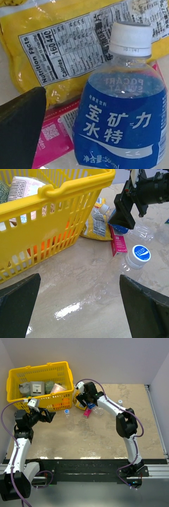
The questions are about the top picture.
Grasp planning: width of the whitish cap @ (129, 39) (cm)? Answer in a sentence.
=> My estimate is 3.0 cm.
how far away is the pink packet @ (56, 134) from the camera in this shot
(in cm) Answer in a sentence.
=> It's about 20.7 cm away.
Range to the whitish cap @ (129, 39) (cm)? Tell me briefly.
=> About 16.8 cm.
